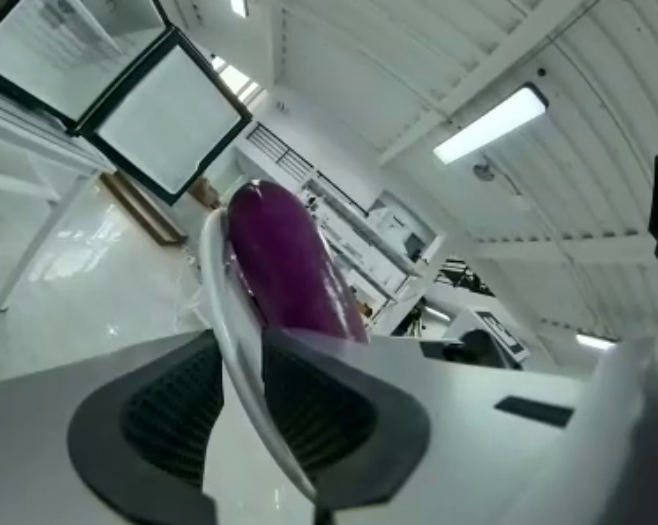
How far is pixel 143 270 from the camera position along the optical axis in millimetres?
1925

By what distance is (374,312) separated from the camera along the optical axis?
3960 millimetres

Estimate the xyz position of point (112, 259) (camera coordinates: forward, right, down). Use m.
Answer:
(1.575, -1.589, 0.053)

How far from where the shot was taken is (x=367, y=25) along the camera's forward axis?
196.8 cm

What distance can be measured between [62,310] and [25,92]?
1.087 metres

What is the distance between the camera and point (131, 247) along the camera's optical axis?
6.530 feet

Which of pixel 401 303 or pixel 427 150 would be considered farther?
pixel 401 303

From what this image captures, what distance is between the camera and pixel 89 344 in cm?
94.7

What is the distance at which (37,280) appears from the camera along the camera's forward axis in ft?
2.721

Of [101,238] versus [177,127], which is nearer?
[177,127]

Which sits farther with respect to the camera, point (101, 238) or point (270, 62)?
point (270, 62)

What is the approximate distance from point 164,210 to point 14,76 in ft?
10.194

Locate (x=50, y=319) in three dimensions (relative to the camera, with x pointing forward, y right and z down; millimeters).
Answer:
(800, -1207, 348)

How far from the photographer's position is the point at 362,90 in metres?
2.939

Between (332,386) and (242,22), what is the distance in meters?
4.277

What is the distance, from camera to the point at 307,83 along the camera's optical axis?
3.383 metres

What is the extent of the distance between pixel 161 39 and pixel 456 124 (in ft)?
8.590

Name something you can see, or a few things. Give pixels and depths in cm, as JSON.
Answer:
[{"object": "eggplant", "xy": [284, 265], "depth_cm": 12.2}]
